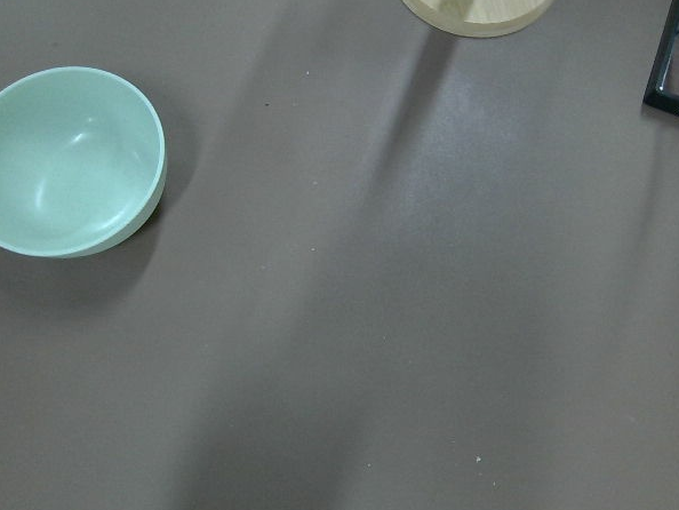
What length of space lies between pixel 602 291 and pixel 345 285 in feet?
0.612

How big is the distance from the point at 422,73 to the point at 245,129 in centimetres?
15.0

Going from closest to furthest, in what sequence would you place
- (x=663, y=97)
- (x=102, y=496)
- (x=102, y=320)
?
(x=102, y=496)
(x=102, y=320)
(x=663, y=97)

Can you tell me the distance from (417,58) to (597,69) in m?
0.148

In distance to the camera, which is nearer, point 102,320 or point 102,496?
point 102,496

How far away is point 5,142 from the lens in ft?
1.227

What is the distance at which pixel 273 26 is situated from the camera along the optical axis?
0.440 metres

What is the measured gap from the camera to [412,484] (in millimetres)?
347

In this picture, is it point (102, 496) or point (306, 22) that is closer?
point (102, 496)

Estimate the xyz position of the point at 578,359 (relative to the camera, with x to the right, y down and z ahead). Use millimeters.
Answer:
(168, 73, 368)

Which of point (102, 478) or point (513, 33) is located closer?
point (102, 478)

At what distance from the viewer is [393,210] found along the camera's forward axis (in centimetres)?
39.7

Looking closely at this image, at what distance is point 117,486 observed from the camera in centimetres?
34.7

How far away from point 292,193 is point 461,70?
173 mm

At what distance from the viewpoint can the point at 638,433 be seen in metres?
0.355

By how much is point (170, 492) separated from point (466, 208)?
0.284m

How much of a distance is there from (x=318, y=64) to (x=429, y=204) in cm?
14.8

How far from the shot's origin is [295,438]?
1.163 ft

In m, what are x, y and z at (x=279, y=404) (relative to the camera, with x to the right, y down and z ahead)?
(-0.041, 0.101, 0.360)

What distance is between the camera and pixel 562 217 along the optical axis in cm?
39.5

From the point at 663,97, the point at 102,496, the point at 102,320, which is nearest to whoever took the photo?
the point at 102,496

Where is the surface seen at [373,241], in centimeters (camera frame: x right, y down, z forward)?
(2.5, -1.0, 39.0)

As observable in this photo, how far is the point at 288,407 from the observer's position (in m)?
0.360
